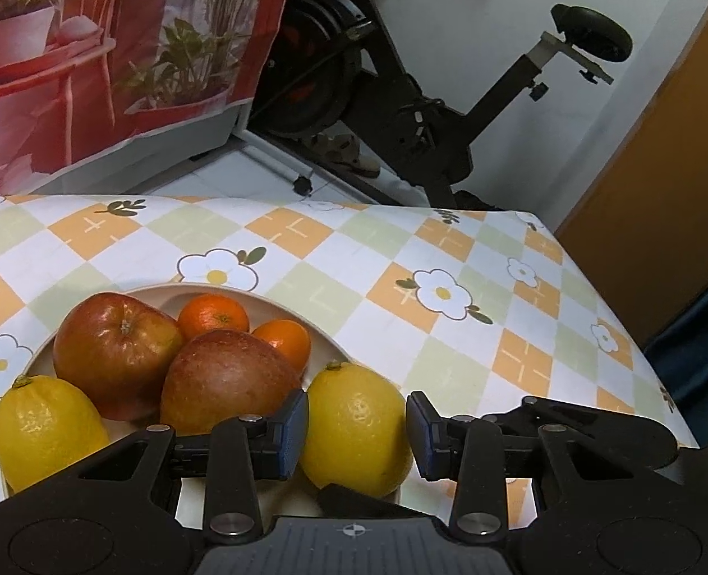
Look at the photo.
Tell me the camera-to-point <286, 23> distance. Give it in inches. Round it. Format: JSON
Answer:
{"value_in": 41}
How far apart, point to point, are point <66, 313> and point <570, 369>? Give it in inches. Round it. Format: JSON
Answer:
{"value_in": 16}
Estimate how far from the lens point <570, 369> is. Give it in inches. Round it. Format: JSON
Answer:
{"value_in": 13}
